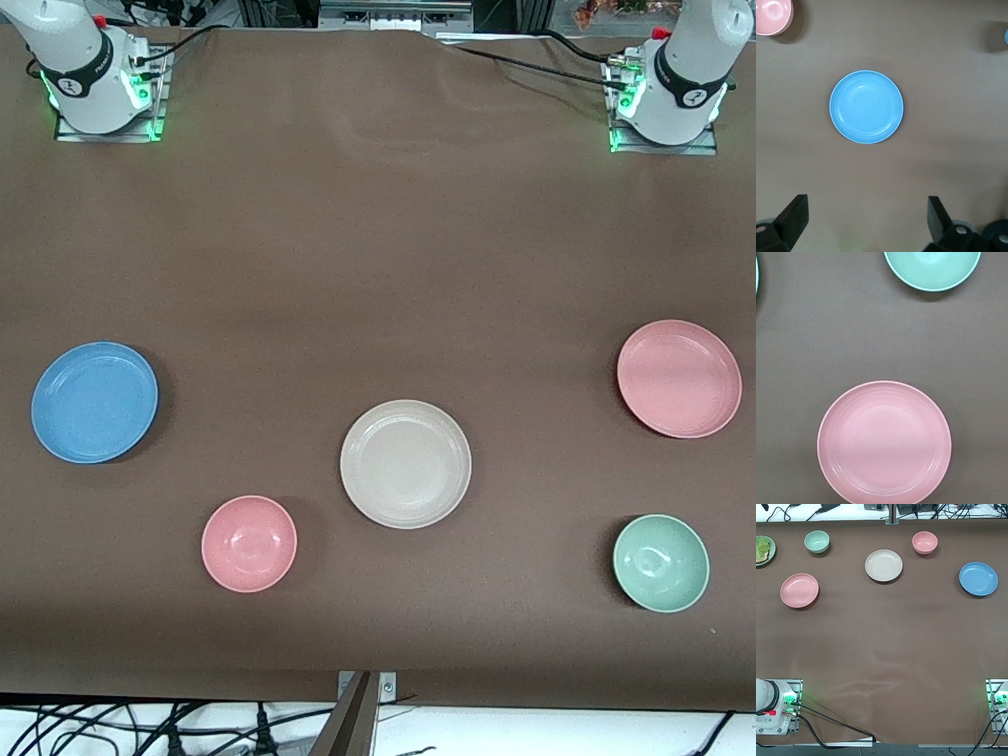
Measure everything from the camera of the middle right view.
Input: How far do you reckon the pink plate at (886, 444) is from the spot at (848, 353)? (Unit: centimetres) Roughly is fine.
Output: 15 cm
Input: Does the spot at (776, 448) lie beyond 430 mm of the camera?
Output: Yes.
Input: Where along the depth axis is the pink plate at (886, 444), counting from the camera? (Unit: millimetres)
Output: Close to 614 mm.
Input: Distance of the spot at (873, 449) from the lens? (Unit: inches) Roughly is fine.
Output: Around 24 in.
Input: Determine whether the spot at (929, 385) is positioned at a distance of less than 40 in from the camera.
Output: Yes.
